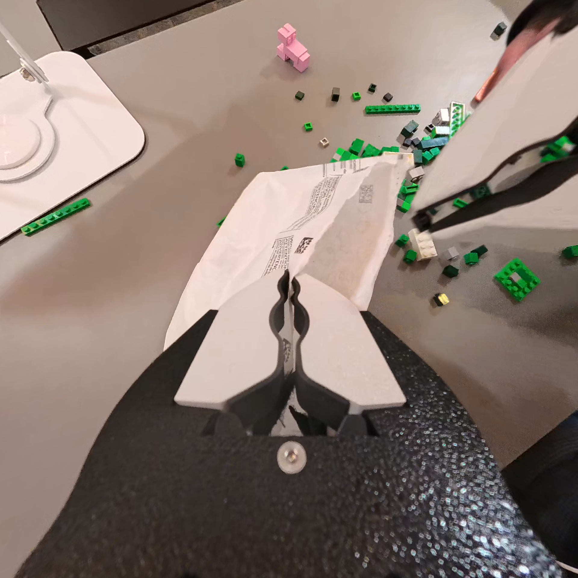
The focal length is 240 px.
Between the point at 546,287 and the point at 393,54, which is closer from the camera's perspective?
the point at 546,287

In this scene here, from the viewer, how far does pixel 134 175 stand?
9.96 inches

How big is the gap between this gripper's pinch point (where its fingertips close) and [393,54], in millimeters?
344

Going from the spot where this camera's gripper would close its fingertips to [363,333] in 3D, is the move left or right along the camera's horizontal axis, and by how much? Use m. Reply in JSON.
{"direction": "right", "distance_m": 0.026}

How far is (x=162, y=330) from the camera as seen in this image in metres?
0.22

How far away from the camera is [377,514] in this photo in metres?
0.04

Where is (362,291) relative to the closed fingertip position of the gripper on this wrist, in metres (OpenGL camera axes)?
(0.044, -0.011, -0.001)

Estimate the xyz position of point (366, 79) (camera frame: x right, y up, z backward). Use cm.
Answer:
(9.3, 25.1, -29.0)

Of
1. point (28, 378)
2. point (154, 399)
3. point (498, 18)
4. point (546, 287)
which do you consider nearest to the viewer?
point (154, 399)

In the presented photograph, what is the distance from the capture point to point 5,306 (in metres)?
0.22

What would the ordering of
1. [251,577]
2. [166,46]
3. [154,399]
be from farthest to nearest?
[166,46] > [154,399] > [251,577]

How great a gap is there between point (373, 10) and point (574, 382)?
18.94 inches

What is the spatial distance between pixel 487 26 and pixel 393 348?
482 mm

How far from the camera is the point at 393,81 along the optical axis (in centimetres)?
29.1

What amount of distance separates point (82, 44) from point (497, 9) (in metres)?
0.52

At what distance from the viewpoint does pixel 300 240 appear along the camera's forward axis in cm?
14.1

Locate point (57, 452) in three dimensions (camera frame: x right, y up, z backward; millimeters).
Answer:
(-191, -135, -200)

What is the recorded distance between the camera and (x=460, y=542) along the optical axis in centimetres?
4.0

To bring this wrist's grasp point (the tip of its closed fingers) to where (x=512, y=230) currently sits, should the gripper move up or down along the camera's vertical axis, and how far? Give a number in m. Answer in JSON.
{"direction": "up", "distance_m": 0.052}

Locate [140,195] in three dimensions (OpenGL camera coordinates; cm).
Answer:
(-15.3, 9.6, -24.9)

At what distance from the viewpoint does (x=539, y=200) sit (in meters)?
0.08

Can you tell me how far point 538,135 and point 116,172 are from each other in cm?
32.1

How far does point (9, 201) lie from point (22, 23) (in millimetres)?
236

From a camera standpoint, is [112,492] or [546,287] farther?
[546,287]

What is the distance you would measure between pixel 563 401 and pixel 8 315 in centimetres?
51.3

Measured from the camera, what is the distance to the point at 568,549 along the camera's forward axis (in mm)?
200

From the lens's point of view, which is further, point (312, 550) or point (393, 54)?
point (393, 54)
